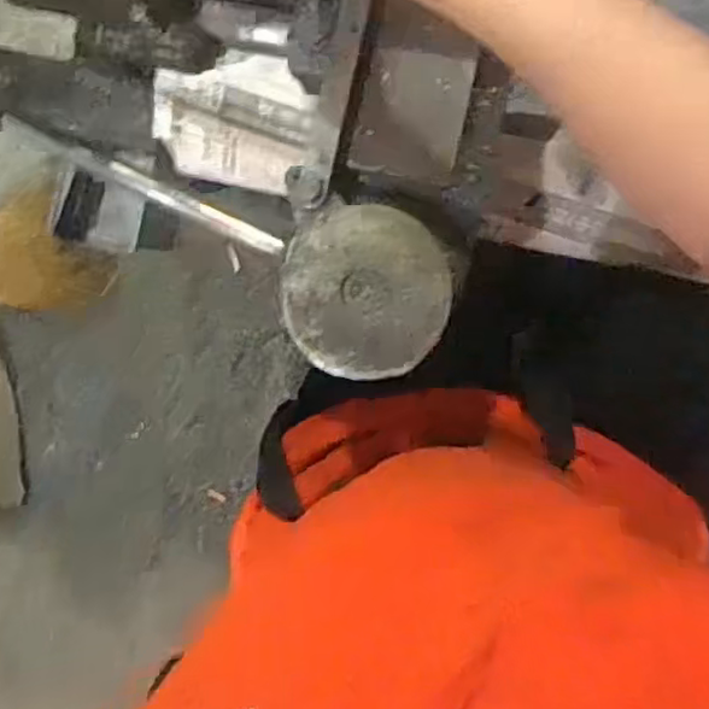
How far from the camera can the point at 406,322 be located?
1.491 ft

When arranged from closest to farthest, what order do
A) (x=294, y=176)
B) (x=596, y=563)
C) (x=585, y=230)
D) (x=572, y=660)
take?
(x=572, y=660), (x=596, y=563), (x=294, y=176), (x=585, y=230)

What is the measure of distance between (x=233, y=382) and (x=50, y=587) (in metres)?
0.50

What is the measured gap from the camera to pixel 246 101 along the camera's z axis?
0.60m

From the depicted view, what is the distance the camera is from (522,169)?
0.61m

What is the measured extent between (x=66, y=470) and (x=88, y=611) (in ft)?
0.84

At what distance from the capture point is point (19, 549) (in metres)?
1.47

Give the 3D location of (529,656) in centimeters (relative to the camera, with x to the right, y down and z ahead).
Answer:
(5.5, 9.2, 26.2)

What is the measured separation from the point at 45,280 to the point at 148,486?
0.42m

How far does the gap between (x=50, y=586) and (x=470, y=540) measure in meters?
1.31

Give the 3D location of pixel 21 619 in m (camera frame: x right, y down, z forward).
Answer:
(-0.603, 0.465, 1.483)

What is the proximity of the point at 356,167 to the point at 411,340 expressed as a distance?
0.375 feet

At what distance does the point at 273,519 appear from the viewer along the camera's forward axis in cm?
55.4

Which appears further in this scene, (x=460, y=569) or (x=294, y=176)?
(x=294, y=176)

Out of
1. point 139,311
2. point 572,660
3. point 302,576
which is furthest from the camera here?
point 139,311

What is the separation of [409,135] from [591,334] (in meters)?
0.28

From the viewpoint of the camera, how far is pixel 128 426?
1450mm

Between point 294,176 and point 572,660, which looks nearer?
point 572,660

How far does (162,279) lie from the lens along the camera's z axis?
4.568ft

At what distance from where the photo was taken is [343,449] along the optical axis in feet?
1.99

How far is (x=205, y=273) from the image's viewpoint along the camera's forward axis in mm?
1380

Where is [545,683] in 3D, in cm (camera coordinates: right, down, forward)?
(5.7, 9.5, 25.0)

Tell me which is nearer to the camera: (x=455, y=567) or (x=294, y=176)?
(x=455, y=567)
